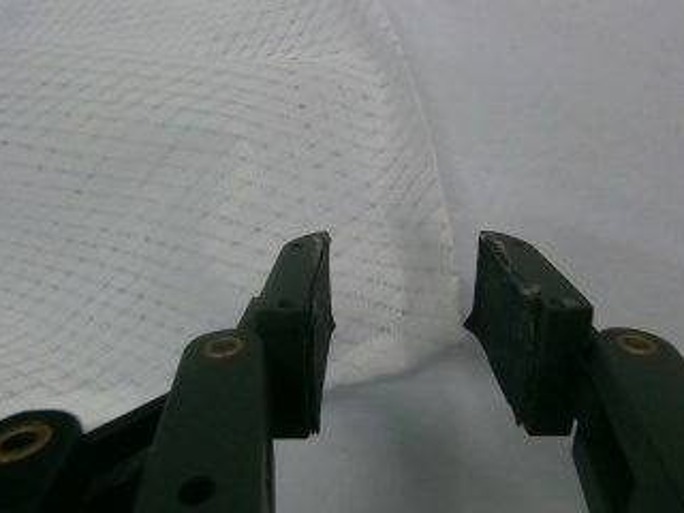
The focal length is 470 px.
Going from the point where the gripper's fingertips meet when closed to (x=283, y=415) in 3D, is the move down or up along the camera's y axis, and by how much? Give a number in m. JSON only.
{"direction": "down", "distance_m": 0.020}

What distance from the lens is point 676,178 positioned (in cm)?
12.4

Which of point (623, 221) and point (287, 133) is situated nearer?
point (623, 221)

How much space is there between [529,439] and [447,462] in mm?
21

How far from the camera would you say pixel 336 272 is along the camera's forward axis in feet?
0.433

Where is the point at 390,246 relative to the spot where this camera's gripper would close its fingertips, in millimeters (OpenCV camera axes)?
(-4, -9, 19)

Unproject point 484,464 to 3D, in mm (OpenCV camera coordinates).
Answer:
(35, 51, 111)

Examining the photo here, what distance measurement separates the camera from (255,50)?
186 mm

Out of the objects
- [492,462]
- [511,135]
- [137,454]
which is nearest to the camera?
[137,454]

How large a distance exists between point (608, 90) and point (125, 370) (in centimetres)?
17.5

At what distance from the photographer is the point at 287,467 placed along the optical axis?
0.126 meters

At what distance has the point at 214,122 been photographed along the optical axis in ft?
0.557

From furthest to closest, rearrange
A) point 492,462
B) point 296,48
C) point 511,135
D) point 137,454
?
point 296,48
point 511,135
point 492,462
point 137,454

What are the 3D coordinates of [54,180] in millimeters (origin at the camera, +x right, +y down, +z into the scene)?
(-108, -29, 183)

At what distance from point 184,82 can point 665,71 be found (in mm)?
165

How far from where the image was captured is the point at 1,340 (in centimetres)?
17.1

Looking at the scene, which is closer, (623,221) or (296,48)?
(623,221)

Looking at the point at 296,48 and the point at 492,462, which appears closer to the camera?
the point at 492,462

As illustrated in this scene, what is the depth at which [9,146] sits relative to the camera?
19.0 centimetres

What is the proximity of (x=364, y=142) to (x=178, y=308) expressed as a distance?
0.265 feet

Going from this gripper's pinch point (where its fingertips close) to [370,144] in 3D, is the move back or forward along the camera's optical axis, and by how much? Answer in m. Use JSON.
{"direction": "forward", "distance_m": 0.043}

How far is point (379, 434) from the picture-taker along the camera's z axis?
0.120 m

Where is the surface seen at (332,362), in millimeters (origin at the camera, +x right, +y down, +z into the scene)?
(-2, 26, 116)

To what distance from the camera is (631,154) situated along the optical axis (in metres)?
0.130

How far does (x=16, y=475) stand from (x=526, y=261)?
0.264 ft

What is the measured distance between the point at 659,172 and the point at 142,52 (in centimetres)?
19.4

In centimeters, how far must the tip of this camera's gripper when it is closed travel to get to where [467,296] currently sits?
1.5
